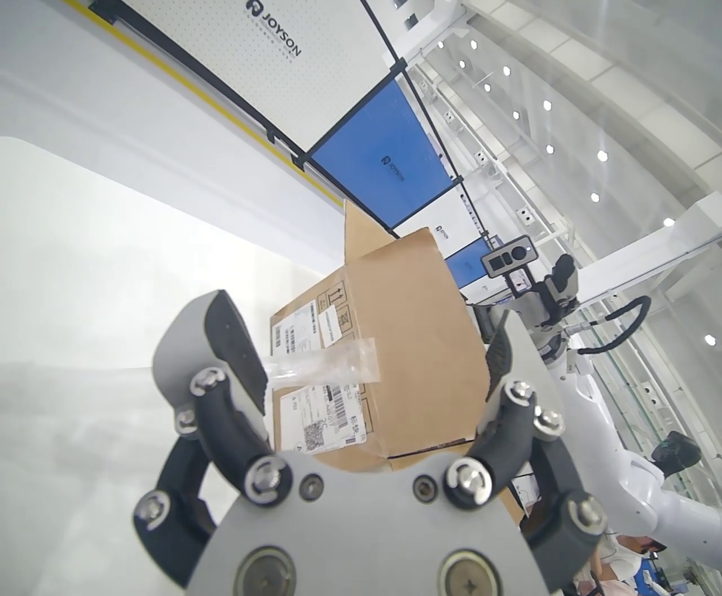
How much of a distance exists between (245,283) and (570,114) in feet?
24.073

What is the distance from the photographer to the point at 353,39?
1.701 metres

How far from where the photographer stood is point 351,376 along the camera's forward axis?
28.9 centimetres

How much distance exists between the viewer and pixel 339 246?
2340 millimetres

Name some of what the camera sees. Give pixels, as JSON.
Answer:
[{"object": "clear plastic strip", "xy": [320, 364]}]

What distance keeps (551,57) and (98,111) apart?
23.011ft

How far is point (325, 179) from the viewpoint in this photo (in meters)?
2.648

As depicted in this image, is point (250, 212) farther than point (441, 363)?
Yes

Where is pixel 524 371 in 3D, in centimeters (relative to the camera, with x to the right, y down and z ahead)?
(5.3, 2.5, 9.0)

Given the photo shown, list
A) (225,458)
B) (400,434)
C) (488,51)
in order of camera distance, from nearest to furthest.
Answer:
(225,458) < (400,434) < (488,51)

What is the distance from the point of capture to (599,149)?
4890 millimetres

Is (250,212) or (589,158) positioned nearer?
(250,212)

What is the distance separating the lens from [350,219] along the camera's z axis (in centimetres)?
40.4

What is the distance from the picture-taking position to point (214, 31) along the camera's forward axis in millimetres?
1492

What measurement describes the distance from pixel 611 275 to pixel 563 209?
1803 millimetres

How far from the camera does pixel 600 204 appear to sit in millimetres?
5328

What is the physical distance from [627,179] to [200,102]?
6847mm

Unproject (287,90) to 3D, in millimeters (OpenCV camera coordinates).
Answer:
(-578, -1478, 1863)
